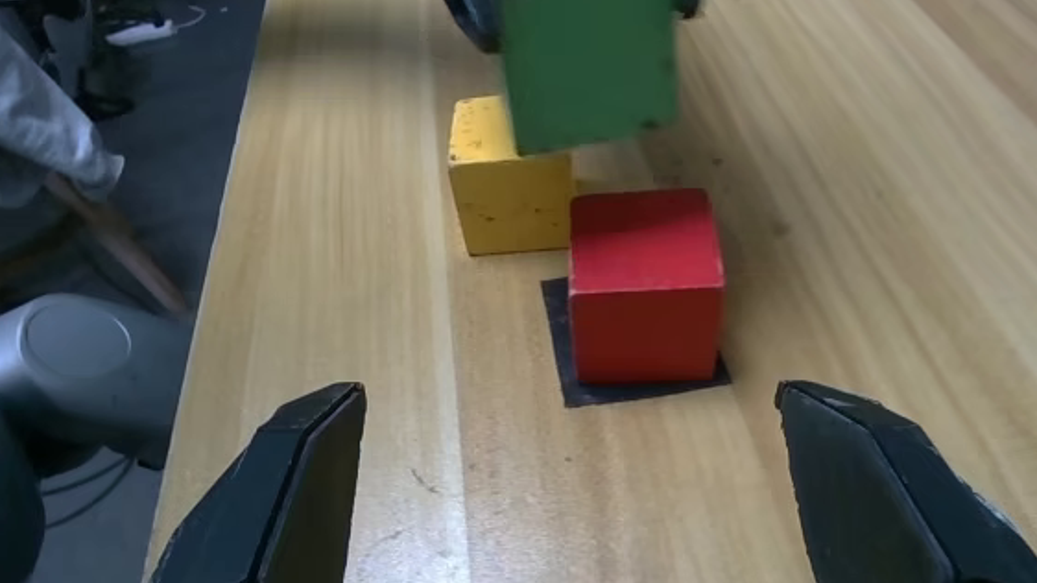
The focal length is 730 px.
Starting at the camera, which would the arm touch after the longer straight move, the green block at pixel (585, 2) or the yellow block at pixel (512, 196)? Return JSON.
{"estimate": "the yellow block"}

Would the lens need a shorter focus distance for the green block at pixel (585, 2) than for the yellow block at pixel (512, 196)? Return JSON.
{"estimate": "yes"}

